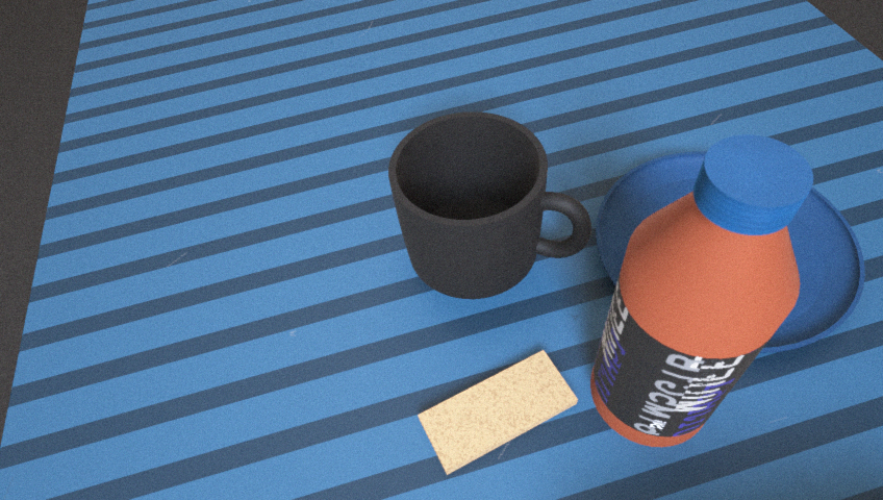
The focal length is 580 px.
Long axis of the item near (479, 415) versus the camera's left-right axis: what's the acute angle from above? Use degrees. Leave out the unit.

27

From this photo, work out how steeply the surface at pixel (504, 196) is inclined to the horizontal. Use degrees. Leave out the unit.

87

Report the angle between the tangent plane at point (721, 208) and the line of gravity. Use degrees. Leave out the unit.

0

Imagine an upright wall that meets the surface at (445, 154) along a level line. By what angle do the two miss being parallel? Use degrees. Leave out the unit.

1

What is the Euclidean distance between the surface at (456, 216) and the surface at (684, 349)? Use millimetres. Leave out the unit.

198

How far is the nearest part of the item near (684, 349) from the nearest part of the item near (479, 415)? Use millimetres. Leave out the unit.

9

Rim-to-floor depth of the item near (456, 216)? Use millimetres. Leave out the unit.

69

